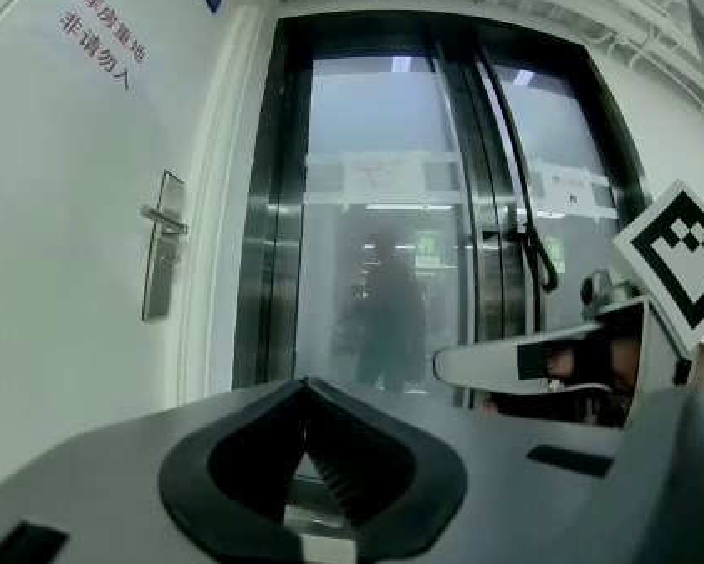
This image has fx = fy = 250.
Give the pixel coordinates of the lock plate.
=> column 159, row 268
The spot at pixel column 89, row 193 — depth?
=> 252 millimeters
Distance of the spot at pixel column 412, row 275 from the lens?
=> 916 millimeters
